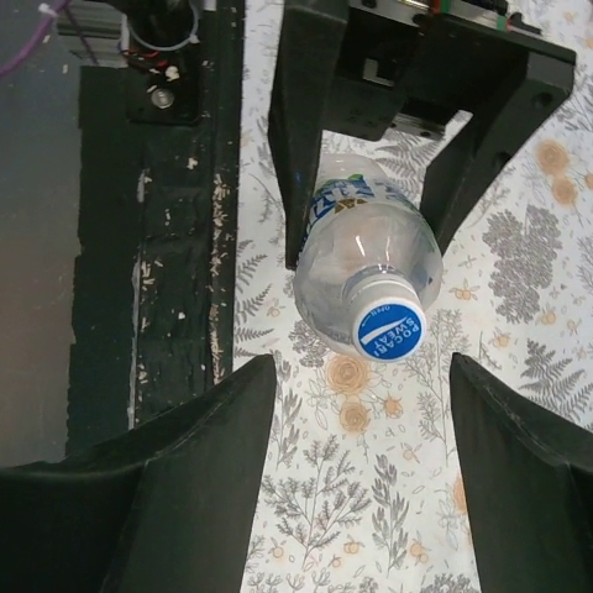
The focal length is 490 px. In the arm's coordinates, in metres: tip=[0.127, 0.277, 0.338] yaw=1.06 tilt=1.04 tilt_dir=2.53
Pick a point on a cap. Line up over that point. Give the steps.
Cap: at (387, 314)
Where the gripper would land: (308, 376)
Offset right in the picture ≈ 0.013 m
Offset up in the picture ≈ 0.020 m
Picture right, in the arm's axes = (cos(yaw), sin(yaw)) = (cos(1.06), sin(1.06)) = (0.489, 0.872)
Picture up, in the arm's axes = (-sin(yaw), cos(yaw)) = (-0.872, 0.489)
Move = offset right × picture right + offset up × picture up = 0.013 × (0.489, 0.872) + 0.020 × (-0.872, 0.489) = (-0.011, 0.021) m
Target = tip + move = (0.127, 0.277) + (-0.011, 0.021) = (0.116, 0.298) m
Length of the move = √((-0.011)² + 0.021²) = 0.024 m
Lined up already (within 0.02 m)? 0.024 ≥ 0.02, so no
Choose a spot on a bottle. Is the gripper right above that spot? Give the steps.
Bottle: at (371, 268)
Where the gripper would land: (308, 376)
Offset right in the picture ≈ 0.010 m
Offset up in the picture ≈ 0.041 m
Picture right, in the arm's axes = (cos(yaw), sin(yaw)) = (cos(1.06), sin(1.06)) = (0.489, 0.872)
Picture up, in the arm's axes = (-sin(yaw), cos(yaw)) = (-0.872, 0.489)
Move = offset right × picture right + offset up × picture up = 0.010 × (0.489, 0.872) + 0.041 × (-0.872, 0.489) = (-0.031, 0.029) m
Target = tip + move = (0.127, 0.277) + (-0.031, 0.029) = (0.096, 0.306) m
Length of the move = √((-0.031)² + 0.029²) = 0.042 m
Lined up (within 0.02 m)? 0.042 ≥ 0.02, so no
